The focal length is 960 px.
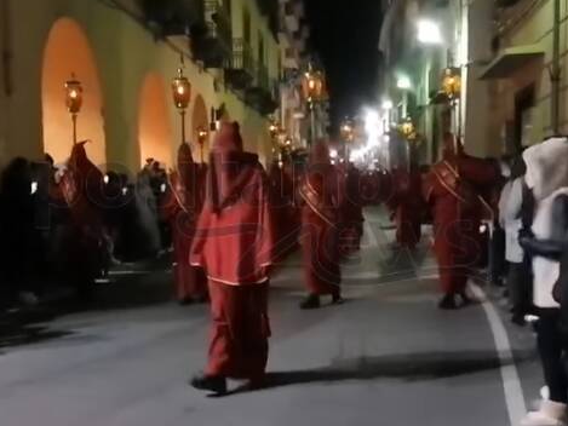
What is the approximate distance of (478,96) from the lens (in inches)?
1015

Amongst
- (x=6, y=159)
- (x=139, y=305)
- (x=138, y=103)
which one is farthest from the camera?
(x=138, y=103)

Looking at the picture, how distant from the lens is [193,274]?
11785 millimetres

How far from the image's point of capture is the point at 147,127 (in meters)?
24.8

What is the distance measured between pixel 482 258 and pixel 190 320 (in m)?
5.13

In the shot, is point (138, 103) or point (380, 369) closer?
point (380, 369)

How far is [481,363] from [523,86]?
1236 centimetres

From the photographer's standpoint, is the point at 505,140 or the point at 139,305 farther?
the point at 505,140

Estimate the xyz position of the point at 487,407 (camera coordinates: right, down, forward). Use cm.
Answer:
(140, 134, 659)

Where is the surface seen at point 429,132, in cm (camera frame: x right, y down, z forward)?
(647, -358, 4257)

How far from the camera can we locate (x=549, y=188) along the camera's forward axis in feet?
19.0

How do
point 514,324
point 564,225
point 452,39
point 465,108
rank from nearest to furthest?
point 564,225 < point 514,324 < point 465,108 < point 452,39

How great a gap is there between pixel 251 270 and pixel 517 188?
13.4ft

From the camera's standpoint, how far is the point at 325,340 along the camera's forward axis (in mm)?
9192

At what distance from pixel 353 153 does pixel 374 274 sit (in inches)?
1784

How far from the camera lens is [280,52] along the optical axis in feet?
190

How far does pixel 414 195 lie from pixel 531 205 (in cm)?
1383

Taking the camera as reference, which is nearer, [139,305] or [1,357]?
[1,357]

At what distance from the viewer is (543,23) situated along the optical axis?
56.6 feet

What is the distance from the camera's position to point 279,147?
45.6 meters

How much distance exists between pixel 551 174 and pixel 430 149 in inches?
1442

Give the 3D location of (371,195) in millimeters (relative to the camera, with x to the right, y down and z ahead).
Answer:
(2028, -409, 22242)

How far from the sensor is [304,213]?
12.0 meters
